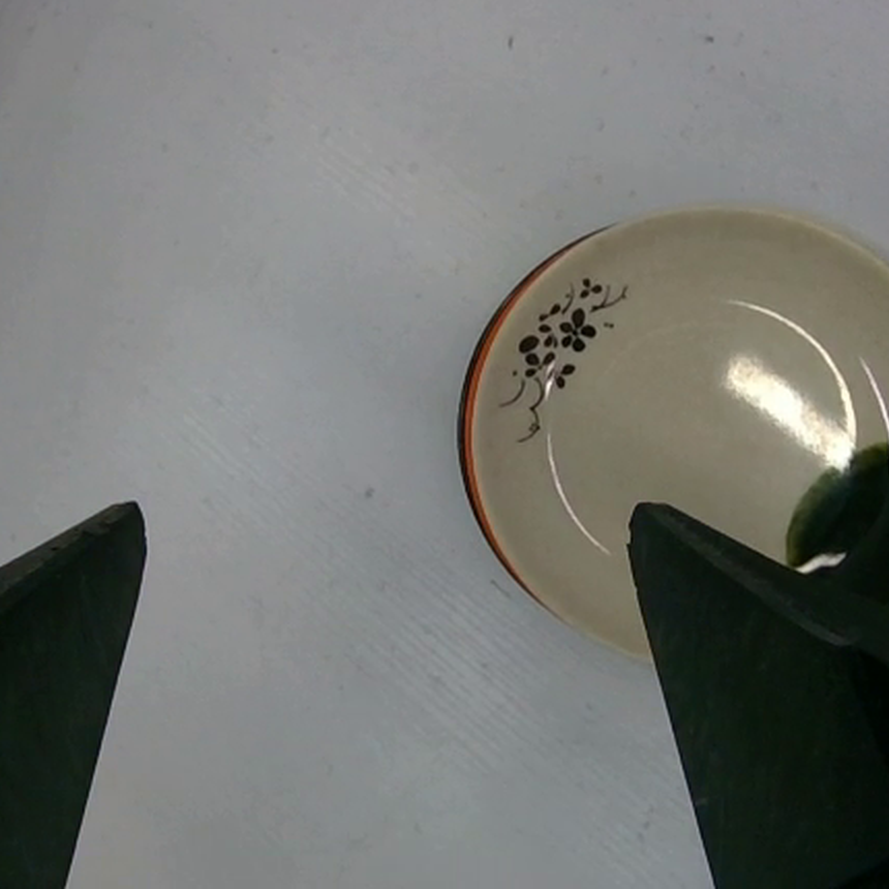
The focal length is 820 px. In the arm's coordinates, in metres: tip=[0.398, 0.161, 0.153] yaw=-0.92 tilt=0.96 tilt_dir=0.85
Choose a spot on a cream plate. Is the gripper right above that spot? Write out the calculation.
Cream plate: pixel (724, 362)
Spot straight below the gripper: (499, 498)
Error right in the image ≈ 0.077 m
Error up in the image ≈ 0.045 m
Image right, in the arm's axes = (cos(yaw), sin(yaw)) = (cos(-0.92), sin(-0.92)) = (0.606, -0.796)
Image up, in the arm's axes = (-sin(yaw), cos(yaw)) = (0.796, 0.606)
Move = error right · image right + error up · image up = 0.077 · (0.606, -0.796) + 0.045 · (0.796, 0.606) = (0.082, -0.034) m
New position = tip + move = (0.398, 0.161) + (0.082, -0.034) = (0.480, 0.127) m
Length of the move = √(0.082² + (-0.034)²) = 0.089 m
Lined up (within 0.02 m)? 0.089 ≥ 0.02, so no
